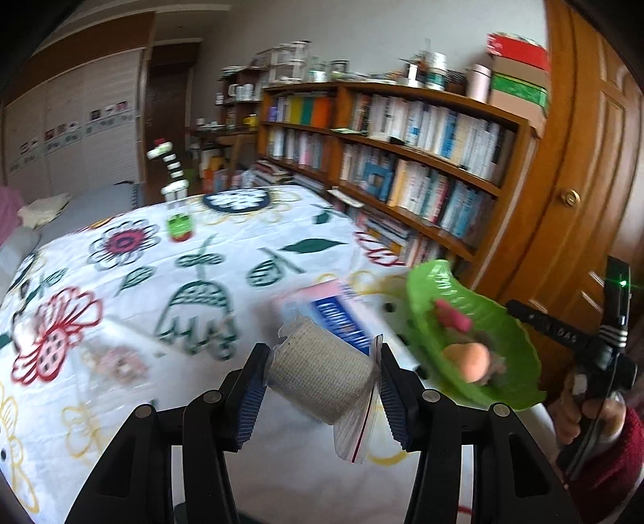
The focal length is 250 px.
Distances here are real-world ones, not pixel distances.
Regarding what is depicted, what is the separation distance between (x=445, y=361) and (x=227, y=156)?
9.526ft

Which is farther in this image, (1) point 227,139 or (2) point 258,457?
(1) point 227,139

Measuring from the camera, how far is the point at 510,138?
531 mm

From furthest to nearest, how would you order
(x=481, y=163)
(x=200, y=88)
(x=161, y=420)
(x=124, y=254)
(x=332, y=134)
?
(x=200, y=88) > (x=332, y=134) > (x=481, y=163) > (x=124, y=254) > (x=161, y=420)

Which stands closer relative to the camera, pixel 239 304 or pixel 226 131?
pixel 239 304

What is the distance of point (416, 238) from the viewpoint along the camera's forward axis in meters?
0.99

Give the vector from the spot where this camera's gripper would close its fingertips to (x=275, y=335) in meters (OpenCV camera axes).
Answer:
(-0.051, 0.020, 0.125)

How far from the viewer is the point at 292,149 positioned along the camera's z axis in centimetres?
141.7

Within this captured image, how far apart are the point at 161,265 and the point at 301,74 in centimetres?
152.2

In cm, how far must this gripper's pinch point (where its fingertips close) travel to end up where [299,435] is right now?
10.8

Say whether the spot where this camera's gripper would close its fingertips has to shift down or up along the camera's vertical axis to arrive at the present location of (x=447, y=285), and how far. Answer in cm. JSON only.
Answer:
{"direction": "up", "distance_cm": 3.2}

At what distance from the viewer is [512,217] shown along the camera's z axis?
29.29 inches

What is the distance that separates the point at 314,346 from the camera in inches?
4.04

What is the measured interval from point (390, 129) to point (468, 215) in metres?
0.49

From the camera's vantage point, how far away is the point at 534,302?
749 millimetres

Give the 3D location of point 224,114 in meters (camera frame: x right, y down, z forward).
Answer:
(-1.042, -1.774, 2.008)

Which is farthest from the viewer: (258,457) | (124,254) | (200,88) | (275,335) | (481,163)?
(200,88)

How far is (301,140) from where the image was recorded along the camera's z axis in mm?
1319

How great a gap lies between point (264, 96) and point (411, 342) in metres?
1.79

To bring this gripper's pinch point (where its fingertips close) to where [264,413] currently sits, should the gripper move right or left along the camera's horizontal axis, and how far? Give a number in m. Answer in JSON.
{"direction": "left", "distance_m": 0.051}

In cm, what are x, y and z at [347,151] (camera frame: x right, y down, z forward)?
(11.6, -65.3, 110.1)

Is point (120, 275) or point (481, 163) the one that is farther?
point (481, 163)

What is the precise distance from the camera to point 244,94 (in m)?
1.58

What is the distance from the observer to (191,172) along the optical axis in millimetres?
2401

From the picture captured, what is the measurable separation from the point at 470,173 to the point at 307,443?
0.87 meters

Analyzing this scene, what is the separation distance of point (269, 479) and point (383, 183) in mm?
1079

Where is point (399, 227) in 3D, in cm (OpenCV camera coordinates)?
(33.2, -24.7, 103.5)
